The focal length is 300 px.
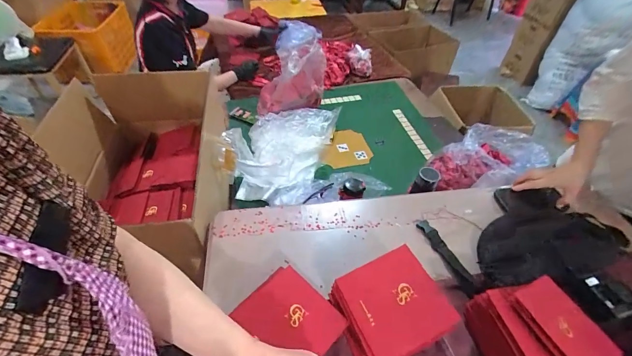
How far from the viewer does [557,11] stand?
6.472 feet

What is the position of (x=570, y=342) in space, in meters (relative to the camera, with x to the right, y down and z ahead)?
(0.369, 0.238, 0.438)

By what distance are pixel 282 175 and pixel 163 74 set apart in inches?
19.97

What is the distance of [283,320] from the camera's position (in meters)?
0.487

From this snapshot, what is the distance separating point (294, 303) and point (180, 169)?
25.72 inches

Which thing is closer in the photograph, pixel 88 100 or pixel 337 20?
pixel 88 100

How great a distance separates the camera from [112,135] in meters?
1.065

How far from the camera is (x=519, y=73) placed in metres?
2.362

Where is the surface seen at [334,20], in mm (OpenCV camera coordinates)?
(130, -1101, 2117)

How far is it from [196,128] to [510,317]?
1026 mm

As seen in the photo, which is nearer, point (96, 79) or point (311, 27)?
point (96, 79)

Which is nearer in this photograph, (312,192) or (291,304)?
(291,304)

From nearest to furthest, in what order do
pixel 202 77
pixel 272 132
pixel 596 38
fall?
pixel 202 77 < pixel 272 132 < pixel 596 38

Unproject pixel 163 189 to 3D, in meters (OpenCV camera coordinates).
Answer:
(-0.460, 0.036, 0.910)

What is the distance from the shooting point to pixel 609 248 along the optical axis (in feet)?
2.161

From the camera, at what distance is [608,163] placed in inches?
28.86

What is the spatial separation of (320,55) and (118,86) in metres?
0.758

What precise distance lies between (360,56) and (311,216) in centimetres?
120.1

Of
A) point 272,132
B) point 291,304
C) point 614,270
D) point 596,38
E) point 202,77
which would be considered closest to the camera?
point 291,304

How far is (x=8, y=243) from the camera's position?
180 millimetres

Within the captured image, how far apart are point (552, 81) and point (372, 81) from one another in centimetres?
157.9

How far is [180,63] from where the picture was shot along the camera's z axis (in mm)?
1400

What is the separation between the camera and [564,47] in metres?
2.067
